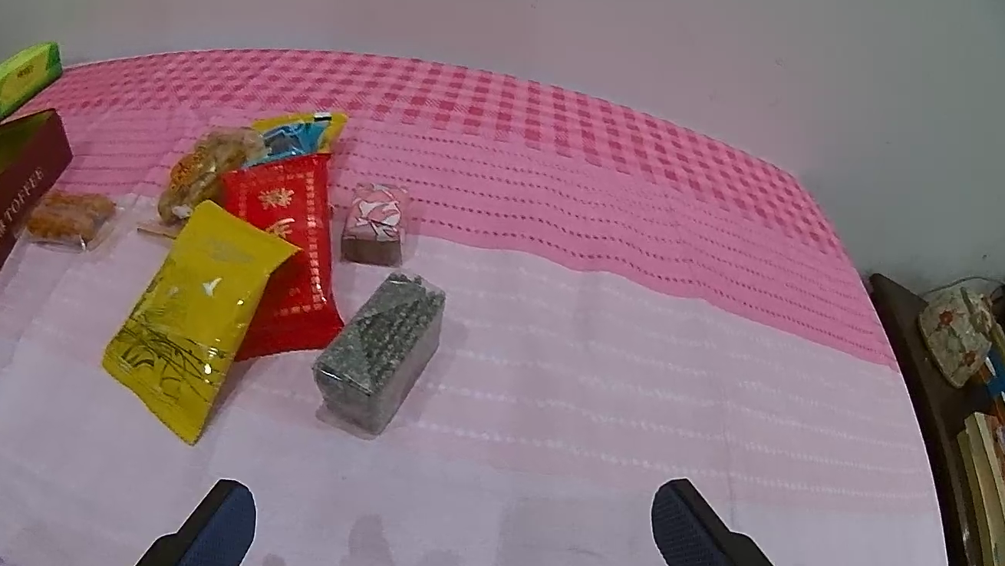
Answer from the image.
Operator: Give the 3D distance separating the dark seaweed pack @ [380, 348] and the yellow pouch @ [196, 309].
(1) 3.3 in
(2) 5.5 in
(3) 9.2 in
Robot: 1
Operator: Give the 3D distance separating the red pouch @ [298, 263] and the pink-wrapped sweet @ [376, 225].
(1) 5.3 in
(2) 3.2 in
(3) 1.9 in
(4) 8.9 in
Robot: 3
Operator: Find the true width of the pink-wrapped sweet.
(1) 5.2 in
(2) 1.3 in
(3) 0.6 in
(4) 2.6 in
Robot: 2
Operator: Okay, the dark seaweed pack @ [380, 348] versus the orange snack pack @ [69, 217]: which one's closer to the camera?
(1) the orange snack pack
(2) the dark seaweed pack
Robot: 2
